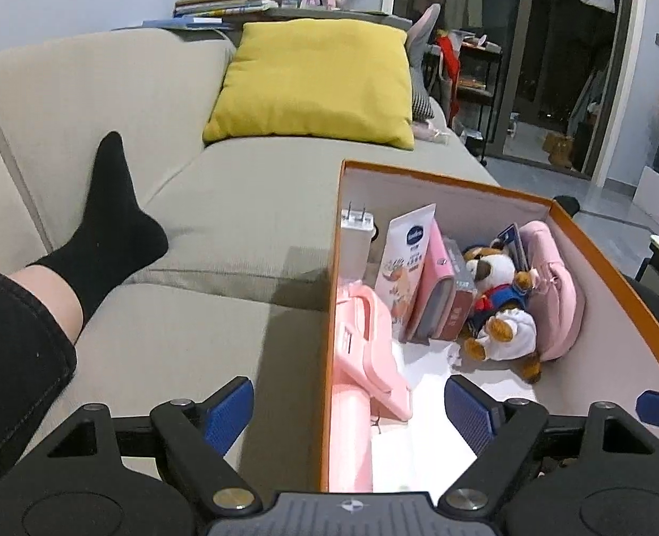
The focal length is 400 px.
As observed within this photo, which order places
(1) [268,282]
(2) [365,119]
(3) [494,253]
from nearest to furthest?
(3) [494,253]
(1) [268,282]
(2) [365,119]

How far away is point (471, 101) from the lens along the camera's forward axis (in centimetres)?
196.8

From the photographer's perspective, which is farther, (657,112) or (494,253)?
(657,112)

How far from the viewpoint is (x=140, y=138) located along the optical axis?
0.554 metres

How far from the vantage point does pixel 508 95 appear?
2.119 m

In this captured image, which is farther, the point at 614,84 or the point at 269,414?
the point at 614,84

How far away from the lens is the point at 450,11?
2479mm

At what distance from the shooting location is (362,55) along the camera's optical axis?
81.9 cm

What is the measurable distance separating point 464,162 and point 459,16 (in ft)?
8.023

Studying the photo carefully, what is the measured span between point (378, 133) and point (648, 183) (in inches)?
91.05

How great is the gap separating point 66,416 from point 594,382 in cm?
39.4

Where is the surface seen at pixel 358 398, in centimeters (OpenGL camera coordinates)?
(1.5, -6.9, -20.3)

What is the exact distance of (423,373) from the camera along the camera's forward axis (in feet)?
0.966

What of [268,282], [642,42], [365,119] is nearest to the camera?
[268,282]

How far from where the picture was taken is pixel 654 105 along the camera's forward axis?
1.835 metres

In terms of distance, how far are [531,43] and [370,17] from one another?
2.729m

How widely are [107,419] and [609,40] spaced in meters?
3.697

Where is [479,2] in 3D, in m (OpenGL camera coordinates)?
(1.106, 2.058, -2.381)

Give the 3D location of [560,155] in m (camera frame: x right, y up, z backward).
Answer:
(1.755, 0.892, -2.582)

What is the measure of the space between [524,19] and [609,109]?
867 mm

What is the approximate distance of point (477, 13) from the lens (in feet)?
7.971

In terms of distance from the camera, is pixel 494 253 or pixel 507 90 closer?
pixel 494 253

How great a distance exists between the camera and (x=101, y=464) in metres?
0.062
